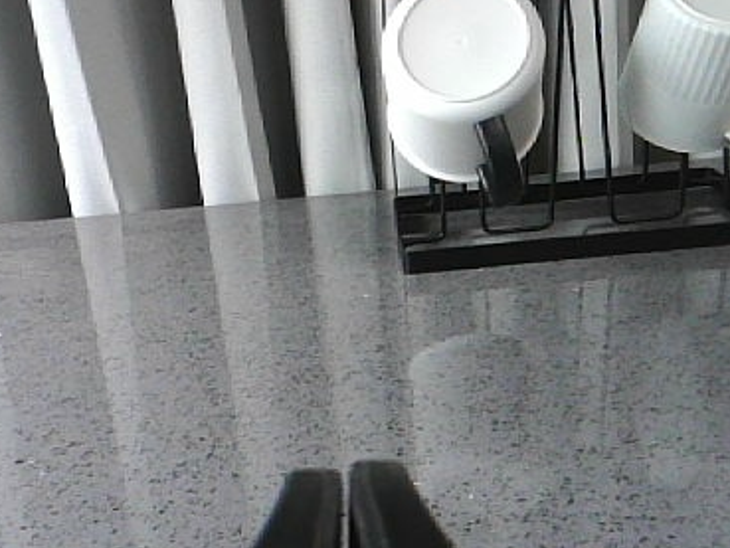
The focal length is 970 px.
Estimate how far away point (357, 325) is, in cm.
50.3
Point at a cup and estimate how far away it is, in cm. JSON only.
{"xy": [711, 40], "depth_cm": 50.4}
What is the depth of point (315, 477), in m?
0.108
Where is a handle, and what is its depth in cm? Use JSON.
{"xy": [499, 173], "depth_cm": 51.2}
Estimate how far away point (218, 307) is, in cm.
54.7
